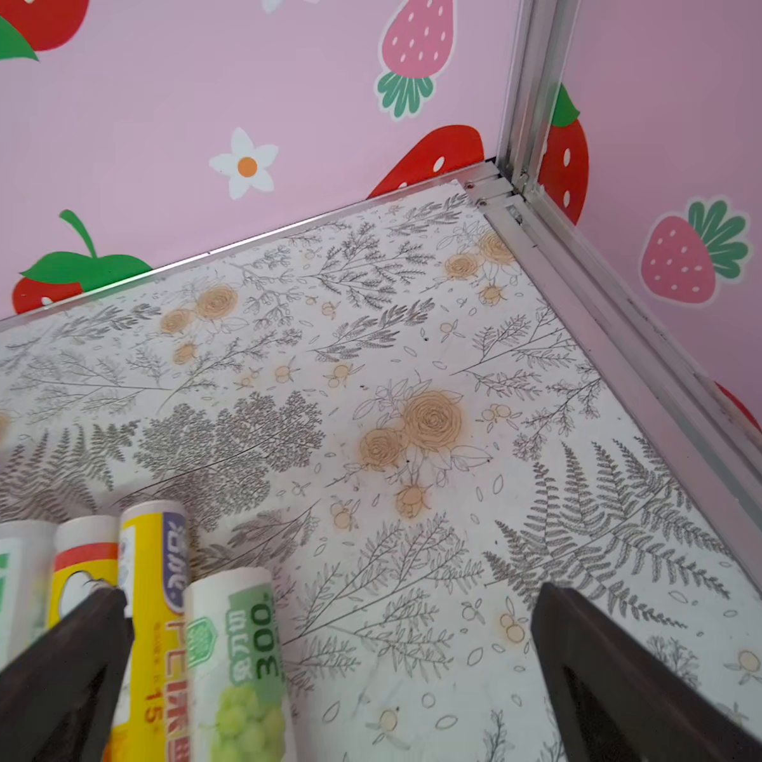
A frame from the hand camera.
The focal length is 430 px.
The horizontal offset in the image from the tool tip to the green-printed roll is 5 cm to the left.
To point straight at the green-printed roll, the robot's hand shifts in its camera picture down.
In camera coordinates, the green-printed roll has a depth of 21 cm.
